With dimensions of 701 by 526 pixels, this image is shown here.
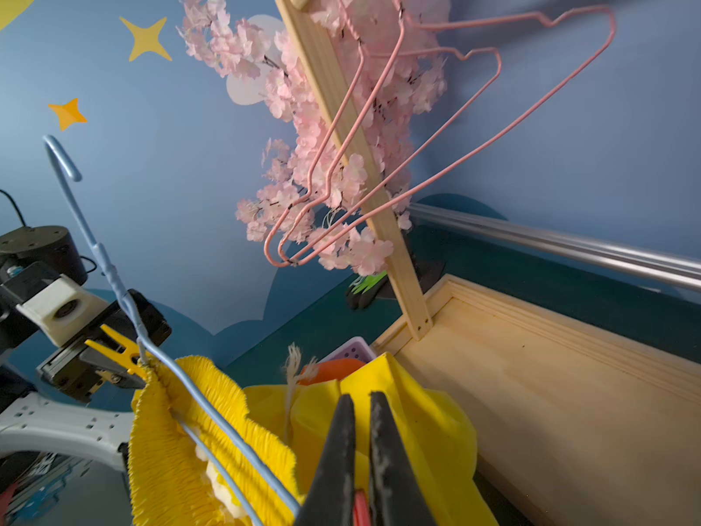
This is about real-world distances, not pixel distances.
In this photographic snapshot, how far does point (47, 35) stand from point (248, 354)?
739 mm

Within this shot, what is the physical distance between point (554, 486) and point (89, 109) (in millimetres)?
962

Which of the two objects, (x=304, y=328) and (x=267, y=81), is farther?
(x=304, y=328)

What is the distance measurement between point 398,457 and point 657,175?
545 millimetres

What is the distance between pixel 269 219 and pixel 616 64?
2.009ft

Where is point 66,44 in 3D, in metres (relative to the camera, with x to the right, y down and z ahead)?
(-0.541, -0.387, 0.552)

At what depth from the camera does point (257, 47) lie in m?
0.47

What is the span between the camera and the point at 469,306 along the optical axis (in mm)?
604

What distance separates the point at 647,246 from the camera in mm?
448

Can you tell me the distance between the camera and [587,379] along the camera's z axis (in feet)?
1.35

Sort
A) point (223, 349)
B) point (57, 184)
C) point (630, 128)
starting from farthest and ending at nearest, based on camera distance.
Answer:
point (223, 349)
point (57, 184)
point (630, 128)

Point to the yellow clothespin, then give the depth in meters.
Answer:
(131, 359), 0.293 meters

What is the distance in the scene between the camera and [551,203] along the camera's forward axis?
0.55m

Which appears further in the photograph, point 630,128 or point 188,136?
point 188,136

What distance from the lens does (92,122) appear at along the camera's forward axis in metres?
0.60

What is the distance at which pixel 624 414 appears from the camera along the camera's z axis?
1.204ft

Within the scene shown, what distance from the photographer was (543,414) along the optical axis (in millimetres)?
405

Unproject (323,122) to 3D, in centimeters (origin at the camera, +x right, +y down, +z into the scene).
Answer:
(-4.3, -21.3, 46.6)
